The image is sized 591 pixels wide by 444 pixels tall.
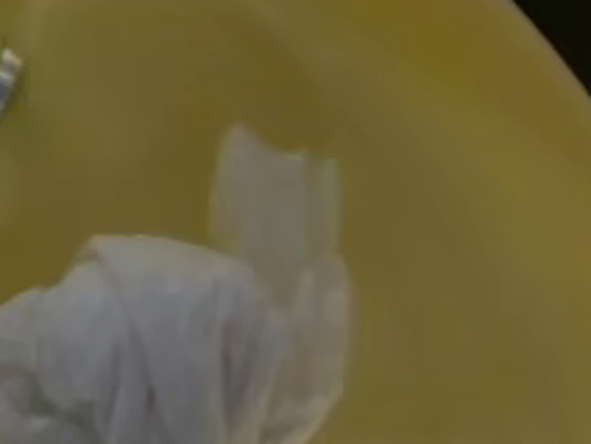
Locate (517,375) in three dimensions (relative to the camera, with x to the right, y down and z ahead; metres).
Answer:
(0.022, 0.016, 0.098)

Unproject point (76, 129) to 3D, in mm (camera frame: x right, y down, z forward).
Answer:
(-25, -10, 100)

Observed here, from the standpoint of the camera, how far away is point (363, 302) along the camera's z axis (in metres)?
0.10

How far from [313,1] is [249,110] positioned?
0.01 metres

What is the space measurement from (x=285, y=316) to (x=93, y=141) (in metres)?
0.03

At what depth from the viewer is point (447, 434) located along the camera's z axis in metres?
0.10

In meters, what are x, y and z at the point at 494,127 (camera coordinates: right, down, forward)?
(0.018, -0.009, 0.090)

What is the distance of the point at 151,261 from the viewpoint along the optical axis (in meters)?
0.09

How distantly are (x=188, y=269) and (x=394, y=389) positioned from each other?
0.087 feet

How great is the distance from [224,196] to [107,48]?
2.0 centimetres

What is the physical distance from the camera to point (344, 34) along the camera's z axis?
0.300ft

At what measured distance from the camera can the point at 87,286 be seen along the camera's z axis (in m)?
0.09

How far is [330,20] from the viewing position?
9.1 centimetres

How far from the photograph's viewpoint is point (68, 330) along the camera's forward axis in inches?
3.62

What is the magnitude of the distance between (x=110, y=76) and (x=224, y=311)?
0.094 feet

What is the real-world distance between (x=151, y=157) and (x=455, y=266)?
0.04 m

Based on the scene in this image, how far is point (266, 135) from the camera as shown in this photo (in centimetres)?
9.9

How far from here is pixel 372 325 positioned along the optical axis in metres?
0.10
